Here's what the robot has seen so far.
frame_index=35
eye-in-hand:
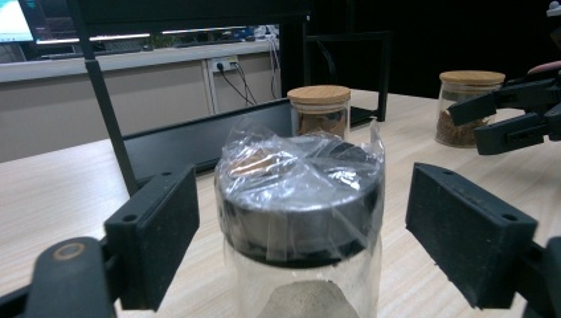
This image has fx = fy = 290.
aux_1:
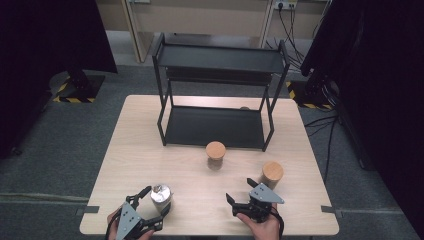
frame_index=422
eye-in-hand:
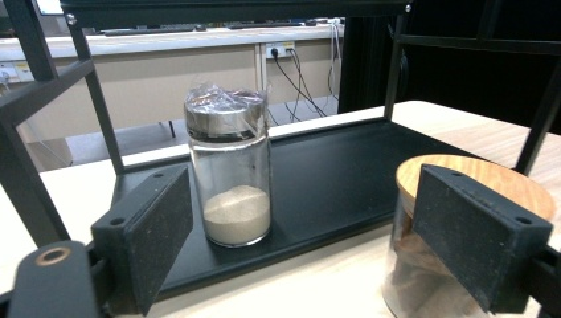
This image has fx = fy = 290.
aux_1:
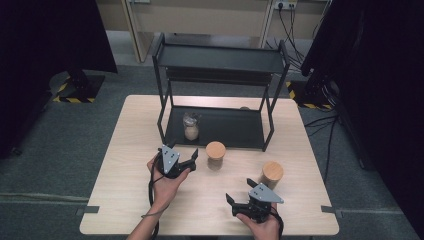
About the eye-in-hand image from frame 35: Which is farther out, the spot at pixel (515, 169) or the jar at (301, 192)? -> The spot at pixel (515, 169).
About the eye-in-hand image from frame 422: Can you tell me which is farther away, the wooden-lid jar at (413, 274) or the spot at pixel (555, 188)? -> The spot at pixel (555, 188).
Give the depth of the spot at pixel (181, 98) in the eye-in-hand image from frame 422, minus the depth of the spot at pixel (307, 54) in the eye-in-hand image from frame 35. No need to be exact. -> 92 cm.
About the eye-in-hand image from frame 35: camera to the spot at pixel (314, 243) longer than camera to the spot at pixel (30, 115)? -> No.
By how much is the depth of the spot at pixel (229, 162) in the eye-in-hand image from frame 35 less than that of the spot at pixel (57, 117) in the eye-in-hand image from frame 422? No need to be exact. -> 121 cm.
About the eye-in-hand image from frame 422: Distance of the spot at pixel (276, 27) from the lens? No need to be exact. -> Approximately 171 cm.
